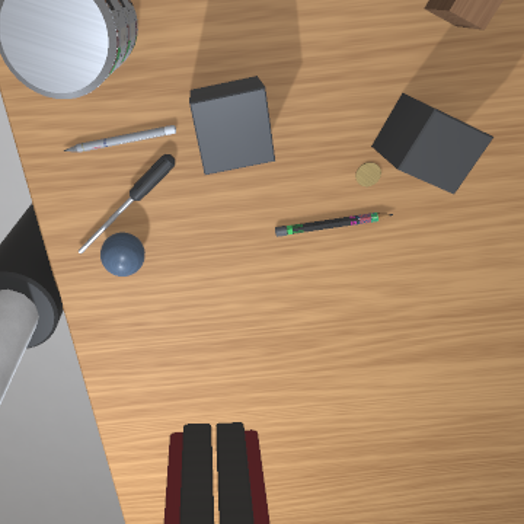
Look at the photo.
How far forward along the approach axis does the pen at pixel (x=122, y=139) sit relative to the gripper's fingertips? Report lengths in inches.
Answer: about 12.8 inches
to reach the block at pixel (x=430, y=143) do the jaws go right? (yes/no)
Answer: yes
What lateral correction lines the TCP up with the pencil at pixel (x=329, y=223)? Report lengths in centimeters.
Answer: 11.3 centimeters right
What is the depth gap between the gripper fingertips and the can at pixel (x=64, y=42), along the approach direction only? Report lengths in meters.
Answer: about 0.209 meters
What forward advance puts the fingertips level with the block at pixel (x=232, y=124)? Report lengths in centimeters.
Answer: about 27.9 centimeters
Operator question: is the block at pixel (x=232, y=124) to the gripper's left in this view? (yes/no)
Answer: no
